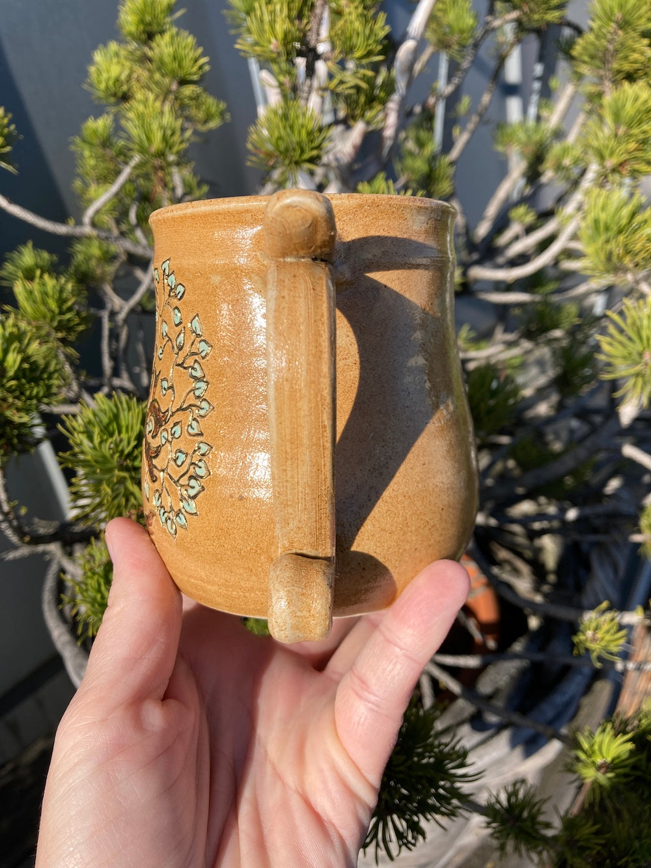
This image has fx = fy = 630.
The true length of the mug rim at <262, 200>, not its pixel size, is 0.078 metres.
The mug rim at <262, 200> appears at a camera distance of 0.156 metres.
